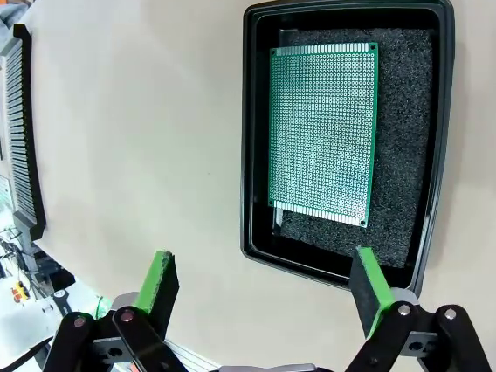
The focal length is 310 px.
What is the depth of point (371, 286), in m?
0.103
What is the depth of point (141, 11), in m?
0.301
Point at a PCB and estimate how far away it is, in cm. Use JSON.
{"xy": [323, 131], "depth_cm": 20.9}
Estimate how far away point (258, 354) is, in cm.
29.8
